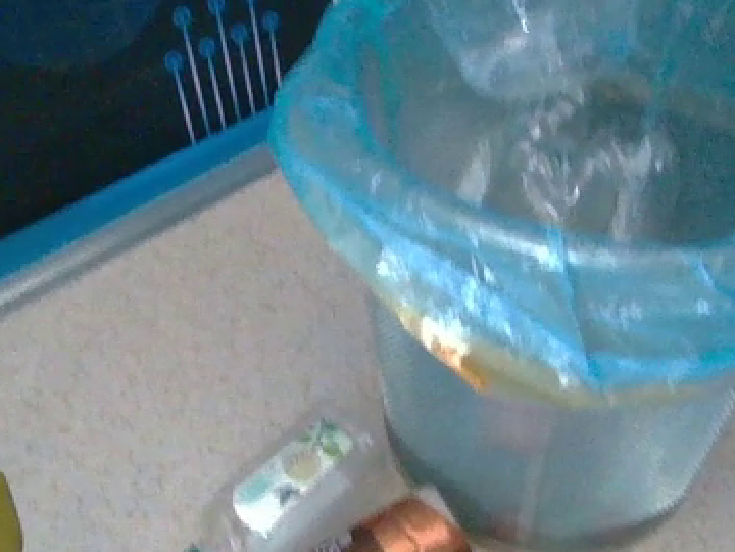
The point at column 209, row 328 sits 63.2 centimetres from the camera.
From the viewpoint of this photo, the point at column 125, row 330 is 63.4 centimetres away.
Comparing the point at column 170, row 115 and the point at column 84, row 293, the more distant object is the point at column 170, row 115.
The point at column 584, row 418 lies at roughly 36.1 centimetres from the camera.
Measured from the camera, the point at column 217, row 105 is 80.4 centimetres away.
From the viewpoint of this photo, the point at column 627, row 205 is 50.1 centimetres away.
